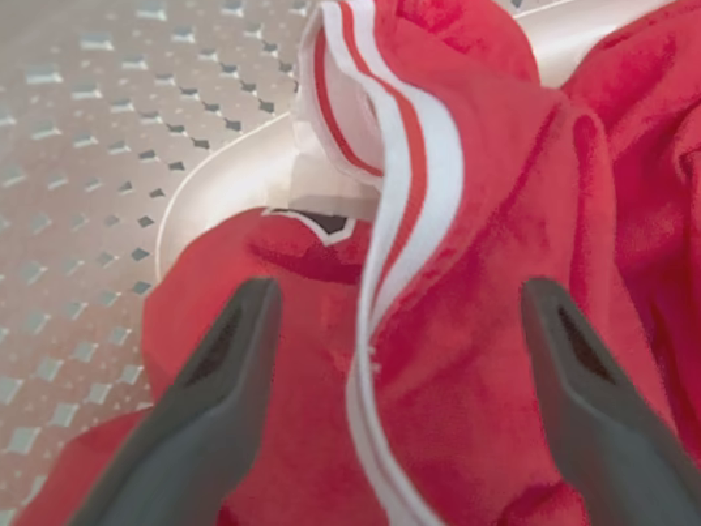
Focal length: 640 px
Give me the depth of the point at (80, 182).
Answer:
160 millimeters
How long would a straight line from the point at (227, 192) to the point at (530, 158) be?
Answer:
120 millimeters
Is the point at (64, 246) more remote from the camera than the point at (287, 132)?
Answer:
no
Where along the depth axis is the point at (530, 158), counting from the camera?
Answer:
121 millimeters
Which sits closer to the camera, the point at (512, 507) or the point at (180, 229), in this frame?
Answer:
the point at (512, 507)
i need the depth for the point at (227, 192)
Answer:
214 millimeters
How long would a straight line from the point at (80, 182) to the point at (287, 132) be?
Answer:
68 millimeters
